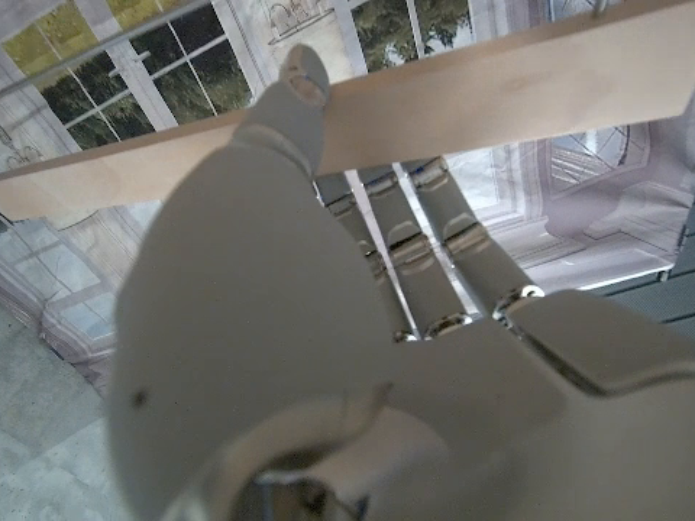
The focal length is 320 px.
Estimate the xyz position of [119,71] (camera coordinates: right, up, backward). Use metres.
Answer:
(-0.379, 0.288, -0.528)

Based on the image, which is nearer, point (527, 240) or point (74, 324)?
point (527, 240)

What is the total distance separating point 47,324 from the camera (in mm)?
822

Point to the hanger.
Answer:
(532,80)

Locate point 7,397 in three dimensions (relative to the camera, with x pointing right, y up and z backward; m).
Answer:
(-0.857, -0.318, -0.774)

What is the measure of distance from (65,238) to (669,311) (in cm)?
209.6

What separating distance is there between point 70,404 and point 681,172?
154.6 centimetres

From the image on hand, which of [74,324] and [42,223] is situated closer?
[42,223]

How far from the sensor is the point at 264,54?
1.705 ft

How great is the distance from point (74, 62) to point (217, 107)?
227 mm

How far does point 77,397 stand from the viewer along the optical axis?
3.035 ft

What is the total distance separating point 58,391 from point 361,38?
1.14m

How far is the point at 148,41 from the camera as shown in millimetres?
509

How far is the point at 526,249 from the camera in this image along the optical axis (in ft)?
2.29

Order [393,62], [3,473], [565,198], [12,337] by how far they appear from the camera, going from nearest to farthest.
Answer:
1. [393,62]
2. [565,198]
3. [3,473]
4. [12,337]

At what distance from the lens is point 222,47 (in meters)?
0.52

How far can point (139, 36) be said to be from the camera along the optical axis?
0.51 metres

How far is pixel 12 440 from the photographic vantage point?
758 millimetres
